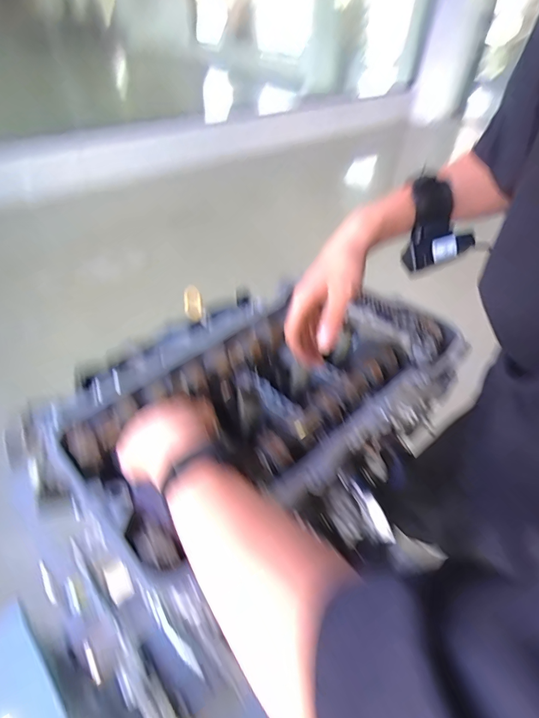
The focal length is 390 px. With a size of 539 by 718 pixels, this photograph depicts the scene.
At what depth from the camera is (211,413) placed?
39.6cm

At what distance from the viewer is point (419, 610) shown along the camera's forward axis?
0.127 m

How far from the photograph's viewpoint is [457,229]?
0.397m

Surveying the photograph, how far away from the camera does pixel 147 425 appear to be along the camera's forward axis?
0.373m

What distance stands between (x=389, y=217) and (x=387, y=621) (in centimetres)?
35.3

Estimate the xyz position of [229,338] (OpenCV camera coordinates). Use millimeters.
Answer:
(-54, -28, 531)

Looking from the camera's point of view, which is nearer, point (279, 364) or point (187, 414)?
point (187, 414)

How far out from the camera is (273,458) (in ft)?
1.325

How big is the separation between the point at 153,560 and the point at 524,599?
0.281 m

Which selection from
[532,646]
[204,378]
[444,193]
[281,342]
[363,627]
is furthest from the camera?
[281,342]

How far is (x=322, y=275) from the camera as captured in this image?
386 mm

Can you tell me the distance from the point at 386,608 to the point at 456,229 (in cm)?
37.5

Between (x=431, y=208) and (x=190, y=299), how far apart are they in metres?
0.412

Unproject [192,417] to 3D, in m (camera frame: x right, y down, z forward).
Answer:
(-0.078, 0.059, 0.388)

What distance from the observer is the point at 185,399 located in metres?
0.396

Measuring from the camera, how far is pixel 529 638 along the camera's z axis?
10.5cm

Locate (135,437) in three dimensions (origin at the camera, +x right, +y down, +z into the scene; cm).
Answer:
(-12.7, 7.5, 36.7)

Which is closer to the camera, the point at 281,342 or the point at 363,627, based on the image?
the point at 363,627

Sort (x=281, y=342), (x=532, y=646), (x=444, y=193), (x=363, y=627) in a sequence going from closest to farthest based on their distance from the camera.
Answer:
(x=532, y=646) → (x=363, y=627) → (x=444, y=193) → (x=281, y=342)

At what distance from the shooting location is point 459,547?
0.452 metres

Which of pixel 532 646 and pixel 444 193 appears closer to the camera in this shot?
pixel 532 646

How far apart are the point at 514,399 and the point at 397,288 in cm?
33.3

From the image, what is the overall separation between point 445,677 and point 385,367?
0.420 metres
